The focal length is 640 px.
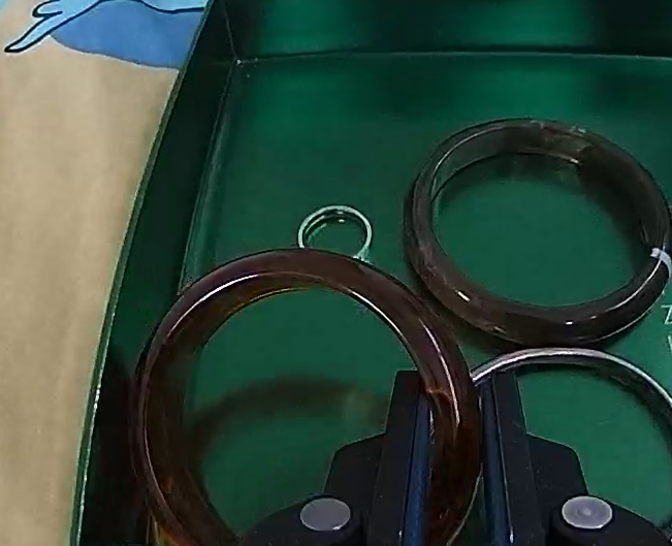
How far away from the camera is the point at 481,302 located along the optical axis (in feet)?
0.506

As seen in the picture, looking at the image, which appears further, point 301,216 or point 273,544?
point 301,216

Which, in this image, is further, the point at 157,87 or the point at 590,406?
the point at 157,87

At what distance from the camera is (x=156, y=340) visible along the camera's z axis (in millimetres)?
136

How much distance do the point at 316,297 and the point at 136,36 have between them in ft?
0.494

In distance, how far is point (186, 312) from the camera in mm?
135

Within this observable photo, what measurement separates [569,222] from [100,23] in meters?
0.216

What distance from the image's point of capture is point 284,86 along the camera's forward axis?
0.219m

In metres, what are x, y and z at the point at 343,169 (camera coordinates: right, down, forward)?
(0.002, -0.032, 0.196)

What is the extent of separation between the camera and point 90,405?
12.5cm

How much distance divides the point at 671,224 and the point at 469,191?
61 mm

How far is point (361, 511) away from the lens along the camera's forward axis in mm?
85

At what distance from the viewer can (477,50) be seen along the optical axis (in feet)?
0.717

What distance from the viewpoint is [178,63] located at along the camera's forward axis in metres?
0.231

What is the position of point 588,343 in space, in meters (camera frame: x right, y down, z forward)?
(0.063, 0.018, 0.151)

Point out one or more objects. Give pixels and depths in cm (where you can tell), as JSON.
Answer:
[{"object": "amber bangle", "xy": [193, 336]}, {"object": "dark bangle", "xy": [544, 229]}, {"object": "green tray", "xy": [232, 24], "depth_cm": 21.5}, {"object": "thin silver bangle", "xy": [646, 385]}]

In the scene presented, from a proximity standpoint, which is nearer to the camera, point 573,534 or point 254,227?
point 573,534

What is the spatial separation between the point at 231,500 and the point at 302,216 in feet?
0.277
